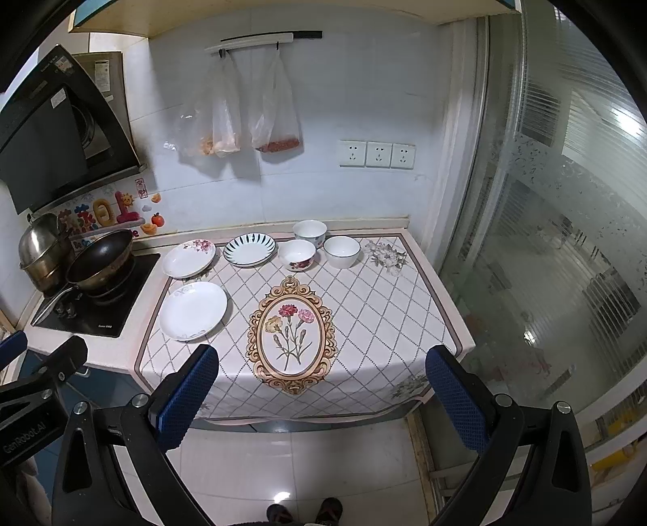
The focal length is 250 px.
Of the spot at (134, 247) and the tablecloth seen at (364, 307), nearest the camera position is the tablecloth seen at (364, 307).
The camera sees the spot at (341, 85) at a depth of 59.6 cm.
Between the spot at (436, 268) and the spot at (504, 322), the one that comes first in depth is the spot at (504, 322).
Measured from the camera, the spot at (434, 187) is 78.4 cm away.
The spot at (434, 187) and the tablecloth seen at (364, 307) sit about 50.1 cm from each other.
From the viewpoint of this photo, the spot at (346, 312) is 64.7 cm away.
Measured from the camera, the spot at (281, 368) is 52.6 cm away.
A straight line from the spot at (134, 247) to the spot at (281, 368) would be 87.7 cm long.
